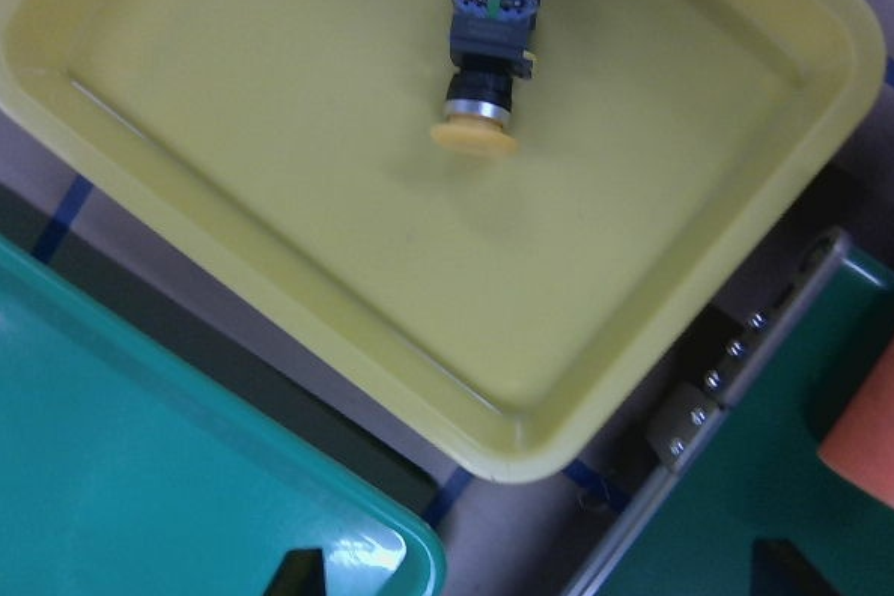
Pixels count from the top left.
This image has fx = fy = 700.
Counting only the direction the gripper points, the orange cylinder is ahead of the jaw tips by 8.9 centimeters.
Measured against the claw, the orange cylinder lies right.
